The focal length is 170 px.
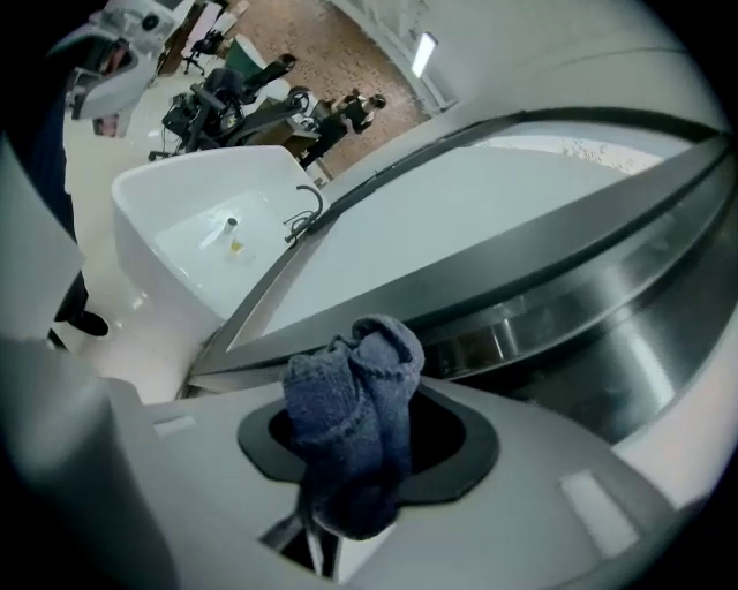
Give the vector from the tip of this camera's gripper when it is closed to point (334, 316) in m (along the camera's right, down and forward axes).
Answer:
(-0.034, -0.020, 0.099)

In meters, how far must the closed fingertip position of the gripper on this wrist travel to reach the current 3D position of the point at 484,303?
0.106

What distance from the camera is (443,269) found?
0.158m

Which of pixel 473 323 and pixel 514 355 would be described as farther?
pixel 473 323

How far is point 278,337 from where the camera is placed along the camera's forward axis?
257mm

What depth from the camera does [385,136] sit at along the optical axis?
2.455m

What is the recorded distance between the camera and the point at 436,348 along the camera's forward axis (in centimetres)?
12.7

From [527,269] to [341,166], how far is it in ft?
11.346

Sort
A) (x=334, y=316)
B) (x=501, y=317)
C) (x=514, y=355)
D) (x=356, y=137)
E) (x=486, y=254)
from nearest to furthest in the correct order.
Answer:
(x=514, y=355)
(x=501, y=317)
(x=486, y=254)
(x=334, y=316)
(x=356, y=137)

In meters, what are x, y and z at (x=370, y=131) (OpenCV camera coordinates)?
(0.029, -2.776, 2.455)

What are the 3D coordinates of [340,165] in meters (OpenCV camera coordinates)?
(-0.508, -2.221, 2.720)

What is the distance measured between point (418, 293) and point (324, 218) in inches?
63.23

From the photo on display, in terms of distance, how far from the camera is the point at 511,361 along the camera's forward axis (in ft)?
0.292

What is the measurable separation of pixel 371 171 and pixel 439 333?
2417mm

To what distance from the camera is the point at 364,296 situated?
199mm

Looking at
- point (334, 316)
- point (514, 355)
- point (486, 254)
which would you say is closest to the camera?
point (514, 355)

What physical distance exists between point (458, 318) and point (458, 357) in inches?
1.25

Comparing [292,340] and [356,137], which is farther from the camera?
[356,137]

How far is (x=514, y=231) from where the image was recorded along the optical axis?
13.3 centimetres

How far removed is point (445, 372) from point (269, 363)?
24.2cm

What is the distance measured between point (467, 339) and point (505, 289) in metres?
0.048

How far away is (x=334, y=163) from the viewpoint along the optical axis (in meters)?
2.725

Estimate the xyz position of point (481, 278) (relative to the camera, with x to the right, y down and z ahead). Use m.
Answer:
(0.090, -0.009, 0.126)

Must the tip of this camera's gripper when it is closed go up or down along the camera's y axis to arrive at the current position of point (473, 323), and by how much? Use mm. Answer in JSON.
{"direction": "up", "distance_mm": 27}

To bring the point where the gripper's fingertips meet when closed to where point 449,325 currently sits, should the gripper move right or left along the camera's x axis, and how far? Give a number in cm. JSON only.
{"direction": "right", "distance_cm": 7.1}

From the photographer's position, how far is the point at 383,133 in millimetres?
2435

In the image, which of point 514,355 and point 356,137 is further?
point 356,137
